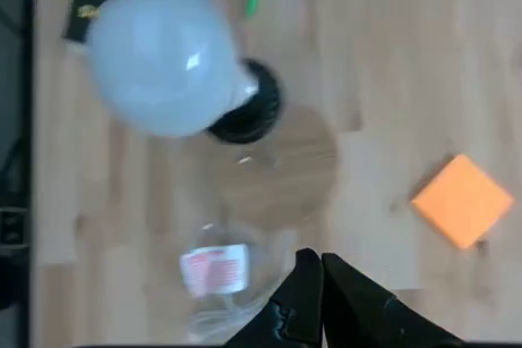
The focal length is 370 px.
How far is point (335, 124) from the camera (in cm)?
42.4
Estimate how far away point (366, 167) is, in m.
0.416
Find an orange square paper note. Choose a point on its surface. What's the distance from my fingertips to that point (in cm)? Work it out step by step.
Where the fingertips would meet: pixel (323, 268), depth ≈ 10.9 cm
Orange square paper note: pixel (463, 203), depth ≈ 39.6 cm
Ahead = object depth - fingertip depth = 39.6 - 10.9 = 28.7 cm
Right of the fingertips ≈ 18.0 cm
Down from the fingertips ≈ -2.1 cm
Distance = sqrt(ahead^2 + right^2 + down^2) = sqrt(28.7^2 + 18.0^2 + (-2.1)^2) = 33.9 cm
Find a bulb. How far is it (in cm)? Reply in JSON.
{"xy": [171, 78], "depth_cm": 13.3}
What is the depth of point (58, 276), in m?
0.430
